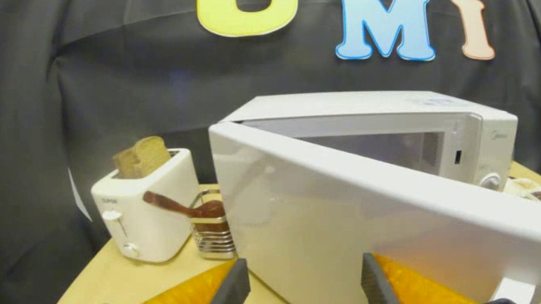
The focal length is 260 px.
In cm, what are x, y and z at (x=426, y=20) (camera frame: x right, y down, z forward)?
(52.3, -52.8, 65.9)

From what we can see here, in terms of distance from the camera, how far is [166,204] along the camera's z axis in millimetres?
344

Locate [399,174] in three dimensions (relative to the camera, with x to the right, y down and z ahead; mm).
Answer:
(72, 14, 132)

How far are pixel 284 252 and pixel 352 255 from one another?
0.10 m

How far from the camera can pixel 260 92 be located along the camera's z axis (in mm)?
738

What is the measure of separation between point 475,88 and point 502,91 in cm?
16.0

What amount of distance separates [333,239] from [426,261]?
0.07 metres

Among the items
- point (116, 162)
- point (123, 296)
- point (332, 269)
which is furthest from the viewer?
point (116, 162)

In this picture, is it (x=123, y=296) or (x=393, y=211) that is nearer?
(x=393, y=211)

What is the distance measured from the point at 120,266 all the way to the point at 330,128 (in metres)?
0.47

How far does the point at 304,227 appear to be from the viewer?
196 millimetres

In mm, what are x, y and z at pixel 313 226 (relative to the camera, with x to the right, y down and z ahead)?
(32, 64, 185)

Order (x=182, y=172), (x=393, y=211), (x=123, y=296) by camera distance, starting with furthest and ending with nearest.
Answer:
(x=182, y=172)
(x=123, y=296)
(x=393, y=211)

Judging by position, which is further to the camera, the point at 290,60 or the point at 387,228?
the point at 290,60

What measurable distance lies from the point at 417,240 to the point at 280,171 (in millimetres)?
118

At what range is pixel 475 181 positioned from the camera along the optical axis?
298 millimetres

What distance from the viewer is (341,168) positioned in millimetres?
152

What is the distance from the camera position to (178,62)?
2.231 ft

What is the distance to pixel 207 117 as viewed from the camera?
73.7cm

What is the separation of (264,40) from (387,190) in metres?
0.69

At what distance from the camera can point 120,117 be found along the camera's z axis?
699mm

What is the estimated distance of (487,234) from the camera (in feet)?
0.26

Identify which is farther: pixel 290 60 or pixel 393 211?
pixel 290 60
